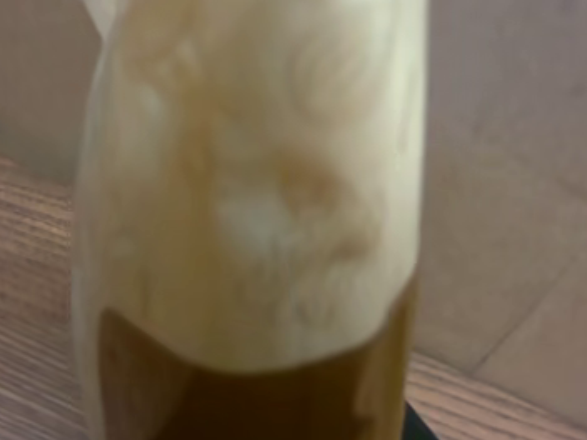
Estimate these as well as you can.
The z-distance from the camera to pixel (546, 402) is 30.7 cm.
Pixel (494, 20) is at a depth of 19.8 cm.
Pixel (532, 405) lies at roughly 30.3 cm from the camera.
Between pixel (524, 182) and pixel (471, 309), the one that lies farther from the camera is pixel (471, 309).
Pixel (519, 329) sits 28.3 cm from the camera.
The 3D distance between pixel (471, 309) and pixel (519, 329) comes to 2.6 cm.
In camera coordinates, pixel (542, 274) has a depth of 25.9 cm.
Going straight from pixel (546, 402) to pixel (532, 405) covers 1.0 cm.
